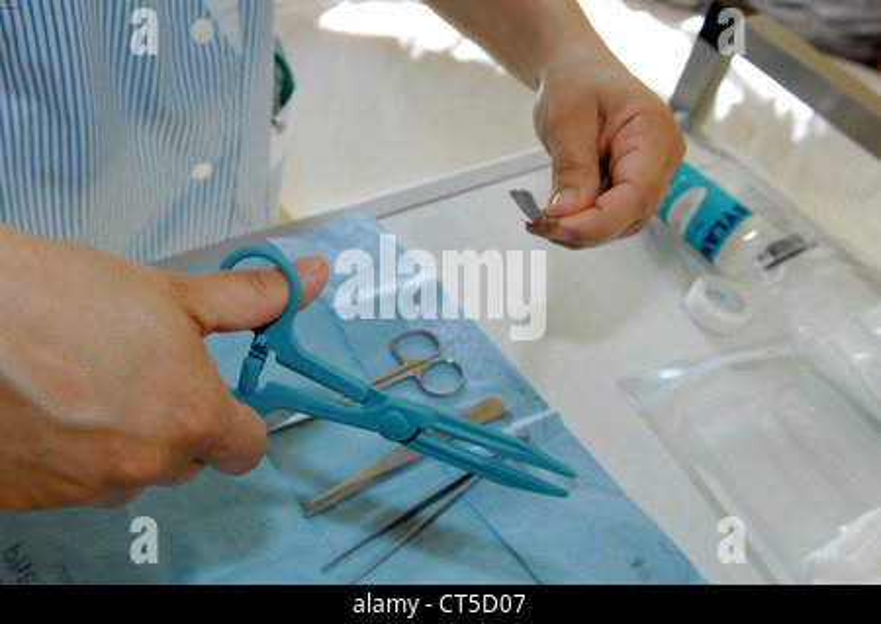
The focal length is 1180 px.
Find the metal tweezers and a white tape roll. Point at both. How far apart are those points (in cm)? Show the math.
Metal tweezers: at (394, 462), depth: about 58.3 cm
White tape roll: at (719, 306), depth: about 69.6 cm
Offset across the image: about 20.2 cm
Depth offset = 69.6 - 58.3 = 11.3 cm
Straight-line distance = sqrt(offset across the image^2 + depth offset^2) = sqrt(20.2^2 + 11.3^2) = 23.1 cm
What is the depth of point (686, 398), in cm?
65.3
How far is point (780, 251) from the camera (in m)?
0.718
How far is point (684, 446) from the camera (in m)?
0.626
